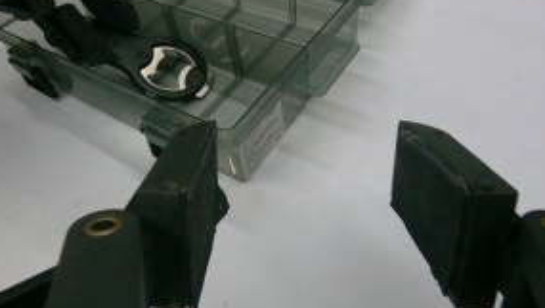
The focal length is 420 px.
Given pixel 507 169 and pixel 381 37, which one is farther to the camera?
pixel 381 37

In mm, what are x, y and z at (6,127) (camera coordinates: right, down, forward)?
(-162, -16, 251)

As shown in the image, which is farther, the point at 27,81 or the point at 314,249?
the point at 27,81

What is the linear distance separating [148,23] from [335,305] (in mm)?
203

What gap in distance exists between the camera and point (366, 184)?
0.200 m

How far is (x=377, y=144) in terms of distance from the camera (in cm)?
21.4

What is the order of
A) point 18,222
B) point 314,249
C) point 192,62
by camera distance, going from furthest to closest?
point 192,62, point 18,222, point 314,249

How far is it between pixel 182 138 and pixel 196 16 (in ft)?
0.540

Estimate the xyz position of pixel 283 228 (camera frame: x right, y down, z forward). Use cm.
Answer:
(0.5, 3.3, 19.0)

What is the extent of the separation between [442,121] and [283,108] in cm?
8.5

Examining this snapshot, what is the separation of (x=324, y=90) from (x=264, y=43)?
50mm

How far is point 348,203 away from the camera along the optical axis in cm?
19.5

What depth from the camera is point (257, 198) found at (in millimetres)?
202

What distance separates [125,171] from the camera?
8.67 inches

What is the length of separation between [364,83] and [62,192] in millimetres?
176

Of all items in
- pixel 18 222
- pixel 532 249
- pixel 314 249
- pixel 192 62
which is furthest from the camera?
pixel 192 62

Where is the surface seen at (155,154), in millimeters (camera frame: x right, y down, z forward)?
(-60, 0, 213)

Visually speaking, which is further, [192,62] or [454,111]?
[192,62]

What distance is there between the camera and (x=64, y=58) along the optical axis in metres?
0.222

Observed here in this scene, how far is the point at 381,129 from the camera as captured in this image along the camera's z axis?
0.219 metres

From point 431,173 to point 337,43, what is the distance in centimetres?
14.1

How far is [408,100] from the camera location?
0.753ft

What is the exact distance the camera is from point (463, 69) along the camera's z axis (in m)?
0.239
